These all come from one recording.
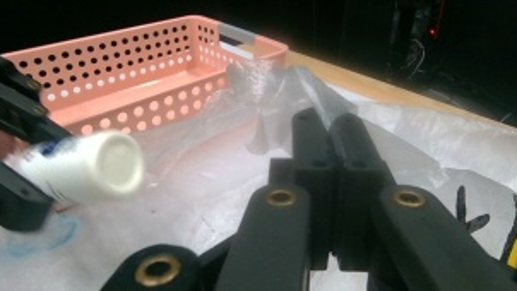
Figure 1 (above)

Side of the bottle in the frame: left.
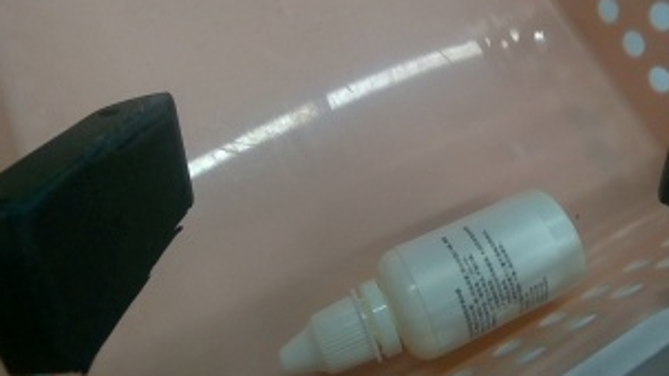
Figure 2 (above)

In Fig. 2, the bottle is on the right.
